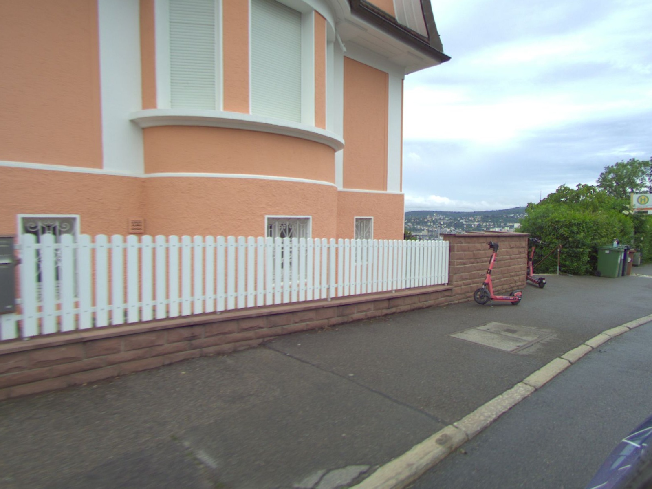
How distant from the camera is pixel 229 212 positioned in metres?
5.64

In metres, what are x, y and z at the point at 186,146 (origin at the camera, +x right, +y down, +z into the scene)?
(-1.91, -1.29, 5.44)

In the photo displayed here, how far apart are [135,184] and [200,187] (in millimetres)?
919

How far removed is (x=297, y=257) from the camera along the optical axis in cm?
638

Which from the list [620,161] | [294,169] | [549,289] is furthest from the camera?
[620,161]

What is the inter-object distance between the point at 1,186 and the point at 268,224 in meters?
3.21

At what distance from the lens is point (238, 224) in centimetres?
571

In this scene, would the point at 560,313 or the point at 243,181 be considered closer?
the point at 243,181

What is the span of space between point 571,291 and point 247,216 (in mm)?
8656

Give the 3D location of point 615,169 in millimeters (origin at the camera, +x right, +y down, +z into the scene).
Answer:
(50025, -12589, 72011)

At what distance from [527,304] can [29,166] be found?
8655mm

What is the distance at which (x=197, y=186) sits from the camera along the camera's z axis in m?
5.46

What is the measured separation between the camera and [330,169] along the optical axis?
23.3 feet

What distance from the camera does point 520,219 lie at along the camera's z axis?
53.2 feet

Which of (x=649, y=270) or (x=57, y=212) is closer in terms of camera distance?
(x=57, y=212)

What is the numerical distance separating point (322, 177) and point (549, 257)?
11.0 m

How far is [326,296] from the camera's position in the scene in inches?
227

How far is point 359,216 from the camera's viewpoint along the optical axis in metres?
8.99

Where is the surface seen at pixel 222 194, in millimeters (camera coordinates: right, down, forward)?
(-1452, -665, 5587)

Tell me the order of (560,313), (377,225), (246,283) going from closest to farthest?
1. (246,283)
2. (560,313)
3. (377,225)

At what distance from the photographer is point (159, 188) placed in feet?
17.9

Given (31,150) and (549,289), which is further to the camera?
(549,289)

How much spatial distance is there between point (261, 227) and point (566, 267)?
468 inches
